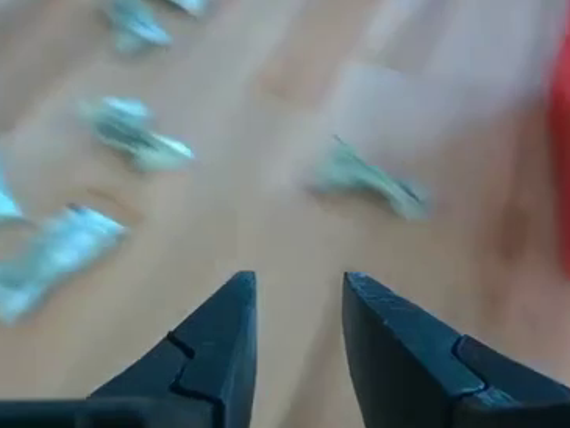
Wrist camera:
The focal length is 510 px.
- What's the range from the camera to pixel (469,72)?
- Roughly 0.287 metres.
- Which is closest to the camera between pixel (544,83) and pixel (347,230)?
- Pixel (347,230).
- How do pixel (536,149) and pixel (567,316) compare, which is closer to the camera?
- Pixel (567,316).
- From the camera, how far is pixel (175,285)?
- Roughly 0.203 metres.
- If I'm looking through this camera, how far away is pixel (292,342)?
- Roughly 0.192 metres.
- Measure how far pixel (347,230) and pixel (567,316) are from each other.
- Roughly 0.092 metres.
